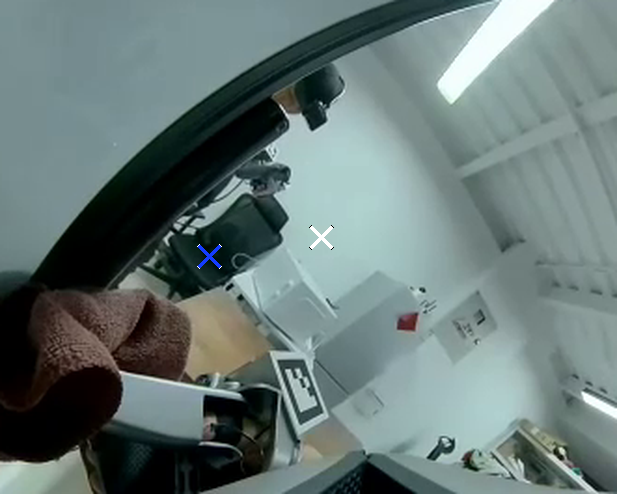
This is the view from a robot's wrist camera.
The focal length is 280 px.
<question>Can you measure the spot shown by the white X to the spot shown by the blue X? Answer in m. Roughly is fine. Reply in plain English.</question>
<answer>A string stretched from the spot shown by the white X to the spot shown by the blue X would measure 0.9 meters.</answer>
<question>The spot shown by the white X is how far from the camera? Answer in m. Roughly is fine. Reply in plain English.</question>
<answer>From where the picture was taken, the spot shown by the white X is about 2.4 meters away.</answer>
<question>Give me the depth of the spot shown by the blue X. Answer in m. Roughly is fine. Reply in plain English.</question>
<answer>The spot shown by the blue X sits 2.2 meters from the camera.</answer>
